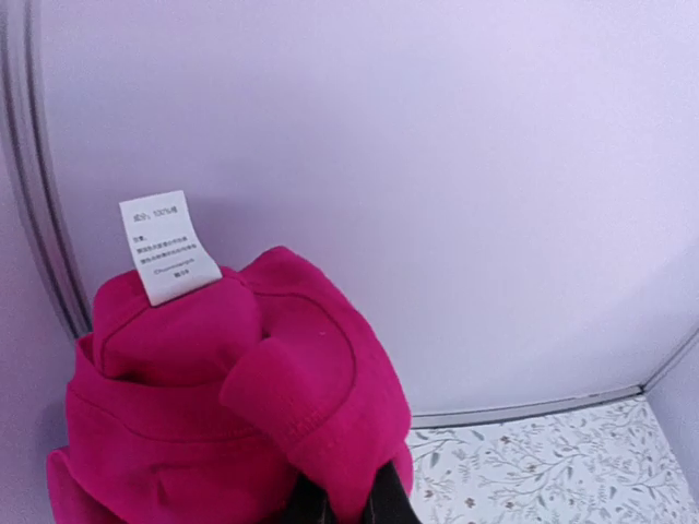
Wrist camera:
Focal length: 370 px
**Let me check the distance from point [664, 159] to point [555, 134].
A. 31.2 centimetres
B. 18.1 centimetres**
B

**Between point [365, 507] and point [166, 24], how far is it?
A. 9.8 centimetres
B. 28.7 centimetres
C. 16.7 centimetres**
B

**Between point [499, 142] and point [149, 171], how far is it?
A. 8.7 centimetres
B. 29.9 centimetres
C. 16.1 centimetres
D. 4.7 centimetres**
B

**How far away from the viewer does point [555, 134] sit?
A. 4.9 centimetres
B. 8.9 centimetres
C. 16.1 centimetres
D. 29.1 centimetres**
D

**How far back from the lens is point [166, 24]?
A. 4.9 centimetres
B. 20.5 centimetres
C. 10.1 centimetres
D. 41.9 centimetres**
B

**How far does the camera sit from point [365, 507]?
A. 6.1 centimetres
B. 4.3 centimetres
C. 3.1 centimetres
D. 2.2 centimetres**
A

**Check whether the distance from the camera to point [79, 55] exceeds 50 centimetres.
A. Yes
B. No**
B

